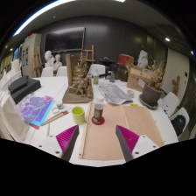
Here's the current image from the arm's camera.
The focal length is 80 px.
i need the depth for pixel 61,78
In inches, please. Maybe 43.1 in.
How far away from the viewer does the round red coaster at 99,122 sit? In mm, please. About 482 mm from the camera.
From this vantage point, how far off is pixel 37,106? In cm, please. 47.9 cm from the camera.
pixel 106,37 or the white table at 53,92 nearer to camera I'd say the white table at 53,92.
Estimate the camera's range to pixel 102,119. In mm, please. 512 mm or so.
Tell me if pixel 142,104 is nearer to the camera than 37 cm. No
